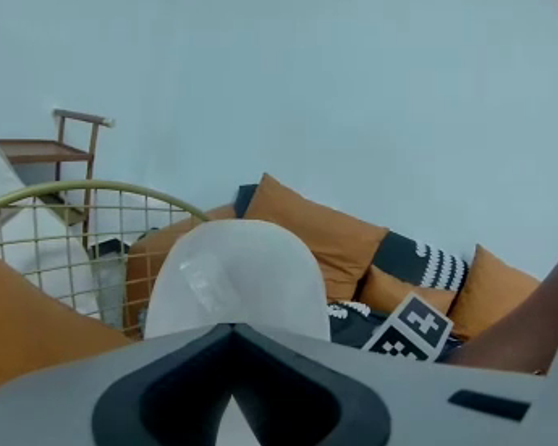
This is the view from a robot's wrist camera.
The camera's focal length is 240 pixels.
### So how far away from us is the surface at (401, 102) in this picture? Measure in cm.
89.8cm

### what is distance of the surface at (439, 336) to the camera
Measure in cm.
23.8cm

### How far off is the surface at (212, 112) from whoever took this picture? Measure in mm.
1048mm

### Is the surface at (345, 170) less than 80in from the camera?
yep

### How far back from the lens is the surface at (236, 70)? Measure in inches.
38.6in

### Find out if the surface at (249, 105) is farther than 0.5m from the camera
yep

